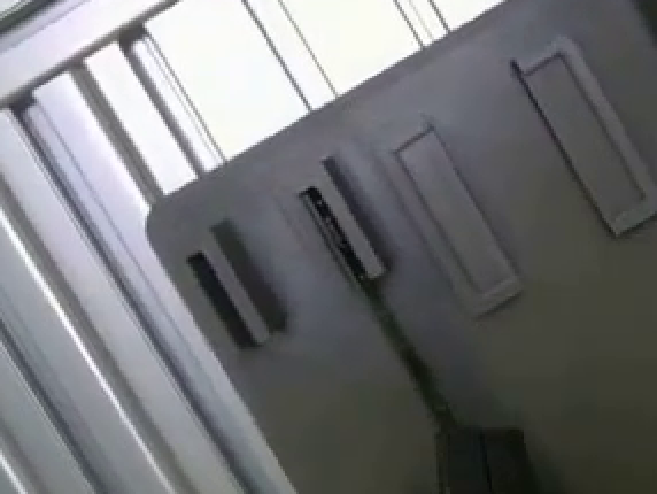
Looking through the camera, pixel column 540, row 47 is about 25.2 cm away.
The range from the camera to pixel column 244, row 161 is 27.4 cm.
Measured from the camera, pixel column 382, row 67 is 27.2 cm away.
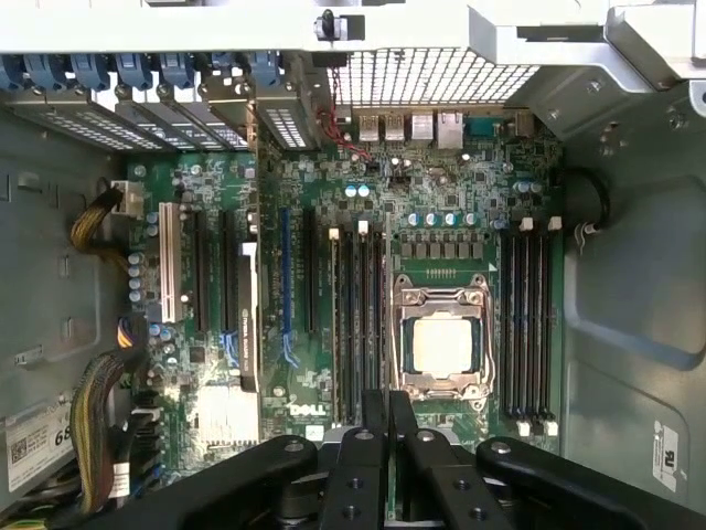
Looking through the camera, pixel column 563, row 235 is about 31.8 cm away.
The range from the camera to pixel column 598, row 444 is 27.7 cm.
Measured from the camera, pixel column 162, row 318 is 30.9 cm away.
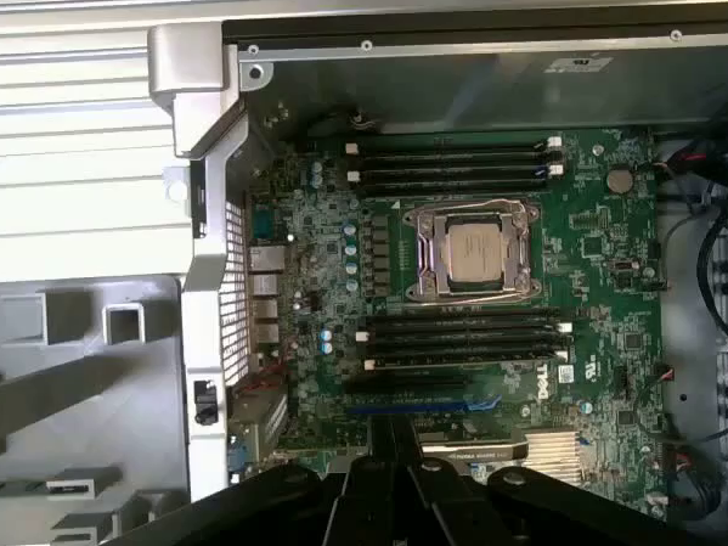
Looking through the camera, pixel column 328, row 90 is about 28.0 cm away.
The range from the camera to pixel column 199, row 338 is 20.8 cm.
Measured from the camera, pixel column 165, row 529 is 8.0 cm away.
